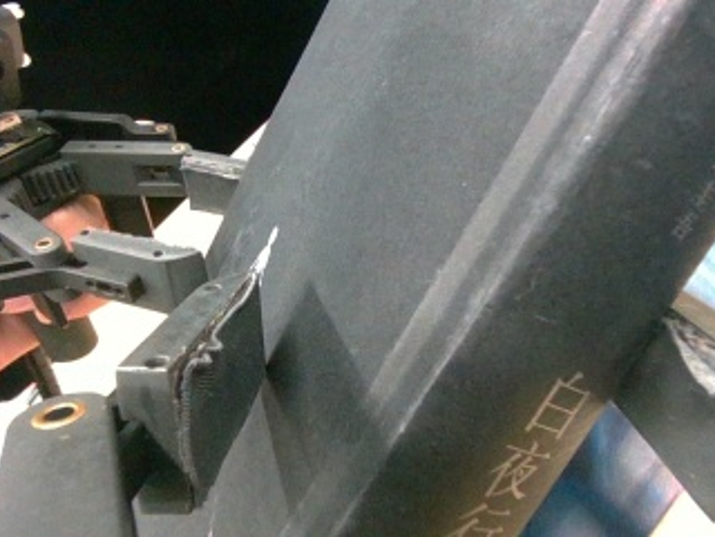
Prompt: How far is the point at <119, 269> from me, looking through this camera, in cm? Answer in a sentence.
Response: From the viewpoint of this photo, the point at <119, 269> is 14.9 cm away.

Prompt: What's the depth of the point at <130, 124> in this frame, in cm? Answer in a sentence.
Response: Relative to the camera, the point at <130, 124> sits at a depth of 21.9 cm.

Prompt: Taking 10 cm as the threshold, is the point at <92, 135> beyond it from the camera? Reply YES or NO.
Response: YES

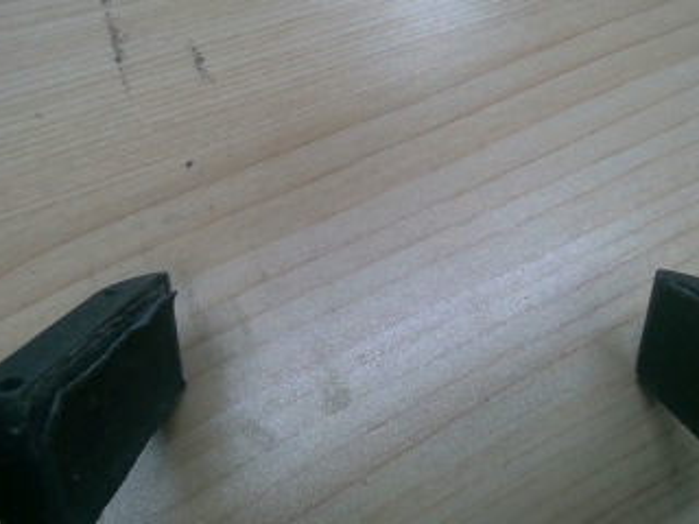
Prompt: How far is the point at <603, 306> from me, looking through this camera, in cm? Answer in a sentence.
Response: From the viewpoint of this photo, the point at <603, 306> is 10.4 cm away.

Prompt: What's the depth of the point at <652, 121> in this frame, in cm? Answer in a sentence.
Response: Relative to the camera, the point at <652, 121> sits at a depth of 12.5 cm.

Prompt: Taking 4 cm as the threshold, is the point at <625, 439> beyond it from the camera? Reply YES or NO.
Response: YES

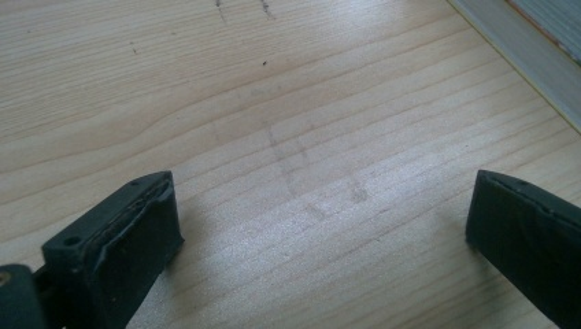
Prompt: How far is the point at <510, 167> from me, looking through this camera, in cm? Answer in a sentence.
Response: From the viewpoint of this photo, the point at <510, 167> is 10.8 cm away.

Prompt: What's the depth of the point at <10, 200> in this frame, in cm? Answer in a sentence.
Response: Relative to the camera, the point at <10, 200> sits at a depth of 10.4 cm.

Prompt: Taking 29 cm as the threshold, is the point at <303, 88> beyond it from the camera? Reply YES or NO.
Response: NO

